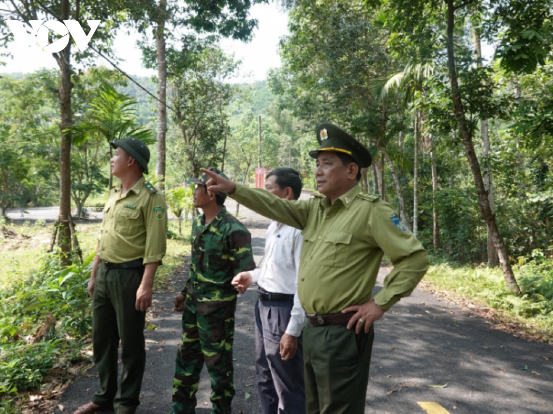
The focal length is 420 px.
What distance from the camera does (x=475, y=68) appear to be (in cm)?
733

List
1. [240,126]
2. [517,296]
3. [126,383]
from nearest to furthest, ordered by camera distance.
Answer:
[126,383] < [517,296] < [240,126]

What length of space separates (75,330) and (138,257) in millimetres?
2150

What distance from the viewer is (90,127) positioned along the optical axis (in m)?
5.92

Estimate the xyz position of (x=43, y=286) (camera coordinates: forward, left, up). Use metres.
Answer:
(4.58, 2.56, -0.87)

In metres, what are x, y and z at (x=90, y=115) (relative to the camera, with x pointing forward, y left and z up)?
(6.19, 2.76, 1.37)

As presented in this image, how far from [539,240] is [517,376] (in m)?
8.80

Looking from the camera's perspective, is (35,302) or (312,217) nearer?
(312,217)

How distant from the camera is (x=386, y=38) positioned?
13176mm

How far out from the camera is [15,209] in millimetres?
28859

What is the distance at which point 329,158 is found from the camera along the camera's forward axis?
230 cm

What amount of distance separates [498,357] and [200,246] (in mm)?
3914

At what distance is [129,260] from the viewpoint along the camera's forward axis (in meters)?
3.20

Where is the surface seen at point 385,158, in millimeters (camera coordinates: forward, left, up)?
(13497, -3537, 1569)

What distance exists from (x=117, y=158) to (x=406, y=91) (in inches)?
365

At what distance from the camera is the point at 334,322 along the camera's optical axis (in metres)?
2.14

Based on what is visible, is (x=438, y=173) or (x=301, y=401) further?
(x=438, y=173)

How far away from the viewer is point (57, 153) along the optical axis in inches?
664

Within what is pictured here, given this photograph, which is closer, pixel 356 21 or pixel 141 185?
pixel 141 185

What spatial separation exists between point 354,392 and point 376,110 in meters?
11.4

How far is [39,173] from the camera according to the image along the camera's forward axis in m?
16.9

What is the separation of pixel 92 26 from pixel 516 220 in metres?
11.8

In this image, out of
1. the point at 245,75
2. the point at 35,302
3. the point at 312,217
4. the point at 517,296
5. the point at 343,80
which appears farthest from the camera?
the point at 245,75
